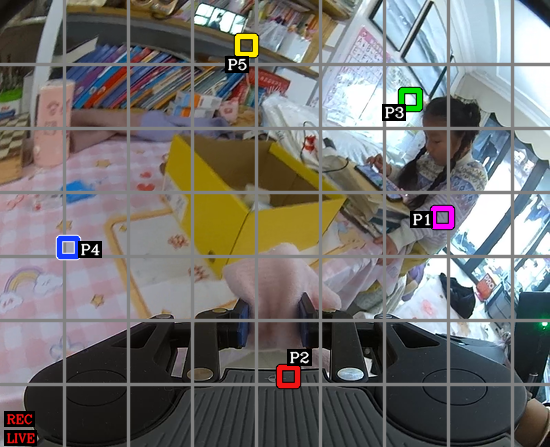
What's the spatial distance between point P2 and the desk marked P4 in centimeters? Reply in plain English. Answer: A straight line from point P2 to the desk marked P4 would be 34.5 centimeters long.
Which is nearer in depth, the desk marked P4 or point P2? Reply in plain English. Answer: In the comparison between the desk marked P4 and point P2, the closer to the camera is point P2.
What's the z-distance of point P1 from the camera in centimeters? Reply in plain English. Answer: Seen from the camera, point P1 lies at a depth of 60.7 centimeters.
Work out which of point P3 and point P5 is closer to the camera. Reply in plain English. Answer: Looking at point P3 and point P5, the camera sits closer to point P5.
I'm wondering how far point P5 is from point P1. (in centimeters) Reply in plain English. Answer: Measured point to point, point P1 and point P5 are 75.6 centimeters apart.
